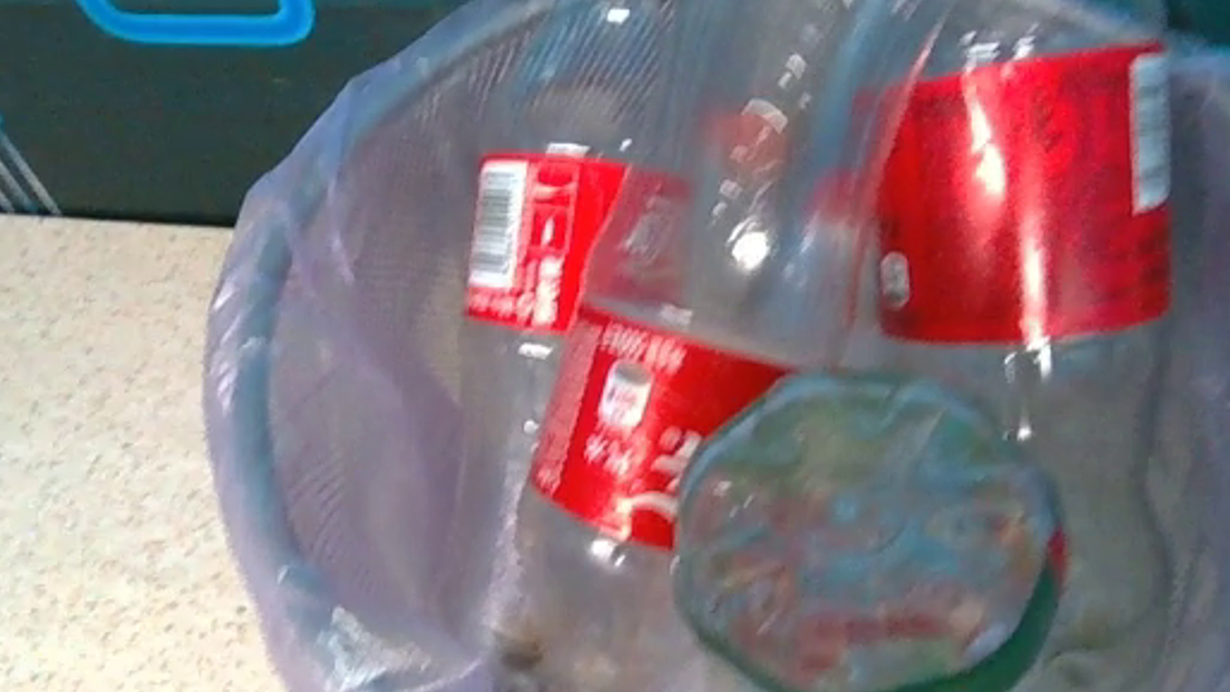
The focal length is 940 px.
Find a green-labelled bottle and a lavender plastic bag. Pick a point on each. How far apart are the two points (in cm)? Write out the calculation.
Green-labelled bottle: at (869, 571), depth ≈ 14.4 cm
Lavender plastic bag: at (295, 547), depth ≈ 18.8 cm
Gap across the image ≈ 10.0 cm
Depth gap = 18.8 - 14.4 = 4.4 cm
Straight-line distance = √(gap across the image² + depth gap²) = √(10.0² + 4.4²) = 10.9 cm
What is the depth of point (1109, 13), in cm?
24.6
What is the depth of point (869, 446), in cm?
15.4
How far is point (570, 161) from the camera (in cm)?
24.6
